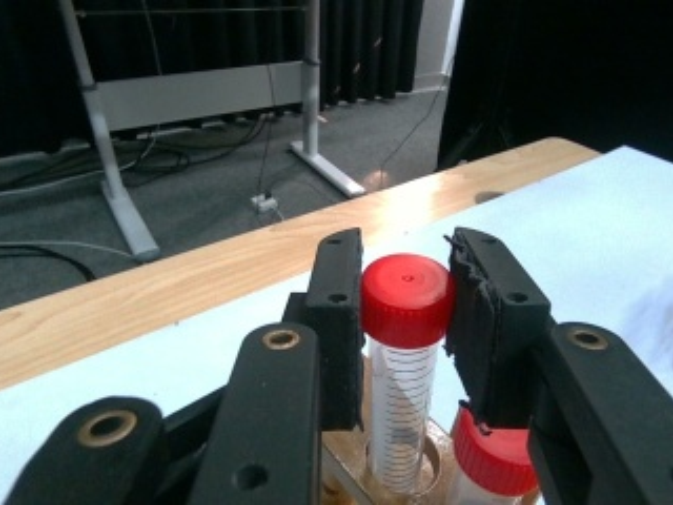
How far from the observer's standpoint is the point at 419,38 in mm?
2535

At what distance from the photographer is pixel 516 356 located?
0.244 ft

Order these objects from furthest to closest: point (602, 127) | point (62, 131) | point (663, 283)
point (62, 131)
point (602, 127)
point (663, 283)

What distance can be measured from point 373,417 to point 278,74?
5.635 ft

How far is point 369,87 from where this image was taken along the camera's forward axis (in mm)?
2458

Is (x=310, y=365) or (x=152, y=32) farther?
(x=152, y=32)

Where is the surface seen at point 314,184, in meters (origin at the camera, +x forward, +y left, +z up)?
(1.775, 0.082, 0.264)

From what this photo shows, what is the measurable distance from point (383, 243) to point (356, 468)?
26.0 cm

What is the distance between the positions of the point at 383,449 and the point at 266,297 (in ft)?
0.735

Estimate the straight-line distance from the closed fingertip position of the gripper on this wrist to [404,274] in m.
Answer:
0.015

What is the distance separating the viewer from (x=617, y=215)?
0.438 m

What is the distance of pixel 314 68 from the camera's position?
5.460 feet

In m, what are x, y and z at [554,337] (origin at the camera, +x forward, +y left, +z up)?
(0.068, -0.033, -0.013)

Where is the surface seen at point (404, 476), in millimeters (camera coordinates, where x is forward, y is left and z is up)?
(111, -17, -55)

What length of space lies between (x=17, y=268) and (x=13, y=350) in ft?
3.995

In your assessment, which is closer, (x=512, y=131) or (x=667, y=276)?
(x=667, y=276)

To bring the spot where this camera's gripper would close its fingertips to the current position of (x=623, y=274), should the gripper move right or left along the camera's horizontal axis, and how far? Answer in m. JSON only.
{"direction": "right", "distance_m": 0.220}

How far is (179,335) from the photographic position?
0.955 ft

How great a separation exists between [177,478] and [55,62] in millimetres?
2076

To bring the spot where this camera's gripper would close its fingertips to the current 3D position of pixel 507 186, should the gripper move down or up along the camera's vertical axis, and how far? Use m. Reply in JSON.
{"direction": "up", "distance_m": 0.084}

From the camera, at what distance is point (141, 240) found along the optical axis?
4.554 ft

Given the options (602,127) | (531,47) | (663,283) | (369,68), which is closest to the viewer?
(663,283)

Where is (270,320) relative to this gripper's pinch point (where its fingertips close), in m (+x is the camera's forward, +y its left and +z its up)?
(0.193, 0.060, -0.039)

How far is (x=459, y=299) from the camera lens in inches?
3.60

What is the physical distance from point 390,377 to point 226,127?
2.239 meters

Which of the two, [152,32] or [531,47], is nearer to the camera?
[531,47]

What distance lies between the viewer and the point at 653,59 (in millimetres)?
1021
